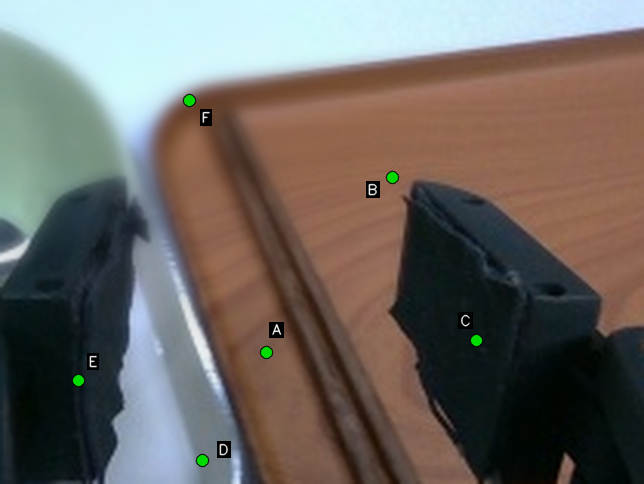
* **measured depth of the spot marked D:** 17.7cm
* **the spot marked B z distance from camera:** 25.2cm
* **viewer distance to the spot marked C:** 8.8cm
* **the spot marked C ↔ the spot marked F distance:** 17.2cm
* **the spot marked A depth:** 19.8cm
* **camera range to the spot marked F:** 23.3cm
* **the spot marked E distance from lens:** 7.4cm
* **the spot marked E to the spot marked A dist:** 12.6cm
